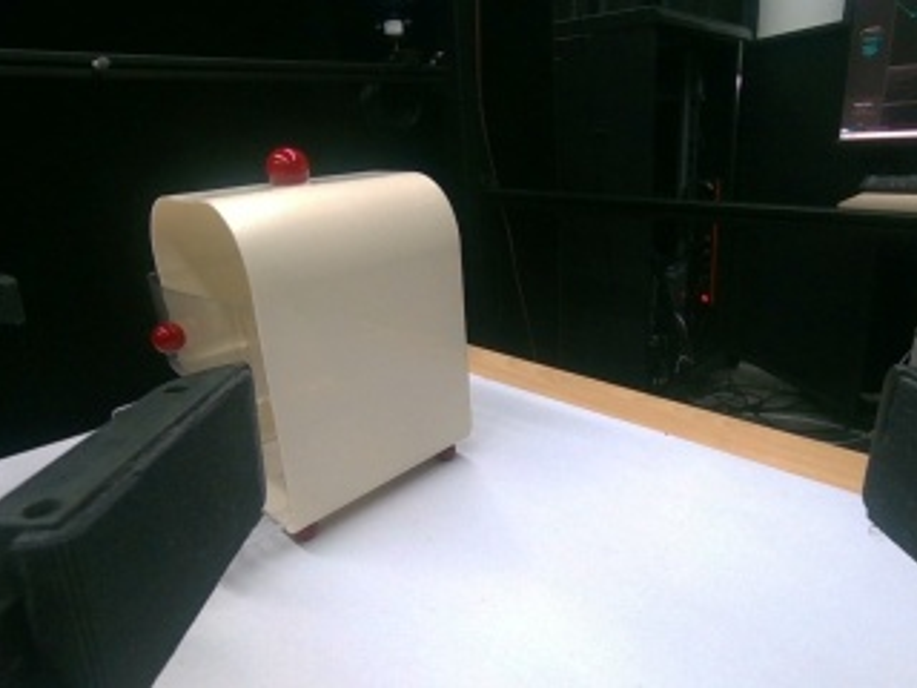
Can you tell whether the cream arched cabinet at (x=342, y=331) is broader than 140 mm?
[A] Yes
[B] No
[A]
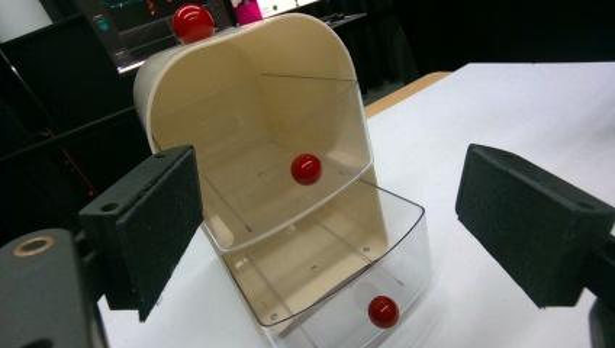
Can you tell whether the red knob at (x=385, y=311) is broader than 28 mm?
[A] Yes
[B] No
[B]
